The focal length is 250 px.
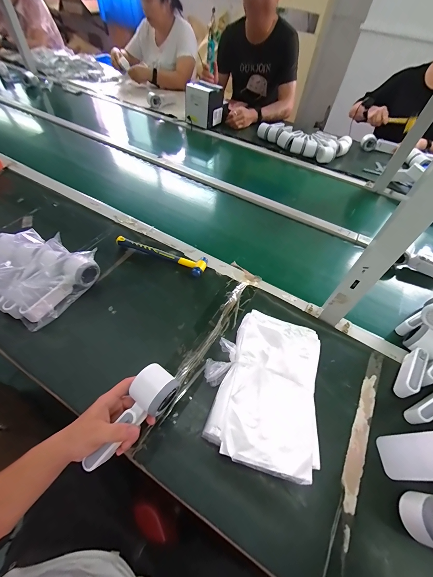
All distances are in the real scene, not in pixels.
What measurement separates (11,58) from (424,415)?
8.609 ft

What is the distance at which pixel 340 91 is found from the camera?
180.8 cm

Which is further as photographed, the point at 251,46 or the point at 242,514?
the point at 251,46

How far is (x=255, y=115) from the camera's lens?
1180 millimetres

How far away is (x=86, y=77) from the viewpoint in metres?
1.411

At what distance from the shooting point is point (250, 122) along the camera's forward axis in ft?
3.888

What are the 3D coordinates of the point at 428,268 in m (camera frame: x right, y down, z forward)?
(0.576, -0.056, 0.668)

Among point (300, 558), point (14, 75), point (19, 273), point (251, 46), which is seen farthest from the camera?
point (14, 75)

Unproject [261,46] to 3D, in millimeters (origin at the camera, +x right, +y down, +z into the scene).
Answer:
(221, -1178, 1191)

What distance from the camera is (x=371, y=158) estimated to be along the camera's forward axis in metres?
1.136

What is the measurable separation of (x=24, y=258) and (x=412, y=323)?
842mm

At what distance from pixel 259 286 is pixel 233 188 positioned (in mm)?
458

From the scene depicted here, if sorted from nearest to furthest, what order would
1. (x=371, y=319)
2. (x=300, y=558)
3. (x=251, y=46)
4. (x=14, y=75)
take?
1. (x=300, y=558)
2. (x=371, y=319)
3. (x=251, y=46)
4. (x=14, y=75)

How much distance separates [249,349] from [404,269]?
0.567m

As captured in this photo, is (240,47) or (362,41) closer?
(240,47)

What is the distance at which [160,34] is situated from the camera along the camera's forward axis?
140.4 centimetres

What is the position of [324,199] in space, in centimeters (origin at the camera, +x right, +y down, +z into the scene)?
(79.6, -65.5, 181.0)

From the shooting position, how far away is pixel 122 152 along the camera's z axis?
3.263 feet

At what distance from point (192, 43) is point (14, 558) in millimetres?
2202

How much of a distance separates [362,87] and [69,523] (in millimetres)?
2456

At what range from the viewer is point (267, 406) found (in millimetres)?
389

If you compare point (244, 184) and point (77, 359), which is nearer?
point (77, 359)

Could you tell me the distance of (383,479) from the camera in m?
0.392
